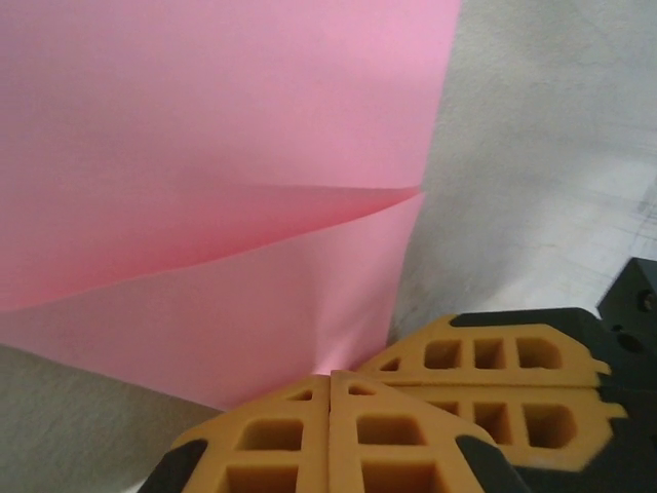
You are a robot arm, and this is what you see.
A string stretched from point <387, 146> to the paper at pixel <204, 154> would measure 4.5 centimeters.
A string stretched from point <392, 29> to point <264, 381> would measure 8.1 centimeters.
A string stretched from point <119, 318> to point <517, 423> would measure 8.5 centimeters.
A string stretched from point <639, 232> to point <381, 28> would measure 40.5 centimeters.
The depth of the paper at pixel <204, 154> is 6.5 centimeters.
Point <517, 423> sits 8.9 centimeters from the camera.
